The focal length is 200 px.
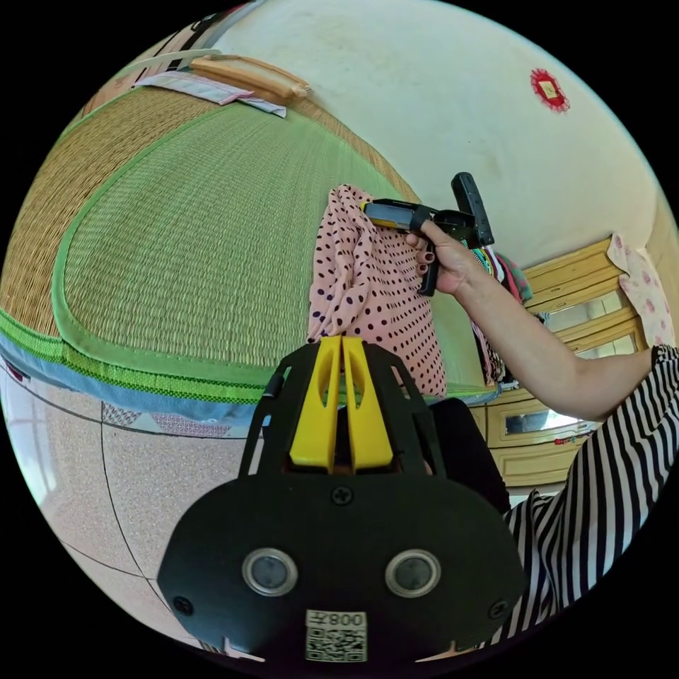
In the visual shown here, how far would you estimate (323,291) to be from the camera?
247 mm

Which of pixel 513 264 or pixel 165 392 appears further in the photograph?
pixel 513 264

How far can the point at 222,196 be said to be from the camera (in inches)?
7.56

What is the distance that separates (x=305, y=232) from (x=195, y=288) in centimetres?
19.3

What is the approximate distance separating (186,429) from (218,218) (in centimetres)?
77.3

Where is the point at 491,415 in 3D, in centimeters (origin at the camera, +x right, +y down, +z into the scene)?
(157.4, 75.3, 164.1)

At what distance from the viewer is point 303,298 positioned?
0.799 feet

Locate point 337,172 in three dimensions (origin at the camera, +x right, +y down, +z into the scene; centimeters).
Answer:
(-0.9, -45.6, 41.7)

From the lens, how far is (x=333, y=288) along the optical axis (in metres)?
0.246

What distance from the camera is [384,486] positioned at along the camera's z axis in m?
0.048

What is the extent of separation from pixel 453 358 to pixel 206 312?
0.659 metres

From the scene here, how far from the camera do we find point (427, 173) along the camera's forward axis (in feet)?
2.875

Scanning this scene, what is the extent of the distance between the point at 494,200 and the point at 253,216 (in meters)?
1.650

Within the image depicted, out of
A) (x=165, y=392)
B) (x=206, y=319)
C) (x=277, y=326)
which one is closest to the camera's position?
(x=165, y=392)

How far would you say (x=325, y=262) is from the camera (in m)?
0.264

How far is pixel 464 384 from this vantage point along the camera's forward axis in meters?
0.638

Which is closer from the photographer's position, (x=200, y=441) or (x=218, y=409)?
(x=218, y=409)

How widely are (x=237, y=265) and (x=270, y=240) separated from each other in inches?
2.63

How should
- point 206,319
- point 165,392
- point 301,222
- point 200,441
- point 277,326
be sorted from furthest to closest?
1. point 200,441
2. point 301,222
3. point 277,326
4. point 206,319
5. point 165,392

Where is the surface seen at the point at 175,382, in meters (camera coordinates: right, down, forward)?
(-0.137, 0.032, 0.128)

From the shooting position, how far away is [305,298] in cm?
24.6

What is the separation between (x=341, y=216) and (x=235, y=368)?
11.42 inches

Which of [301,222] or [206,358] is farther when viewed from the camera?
[301,222]
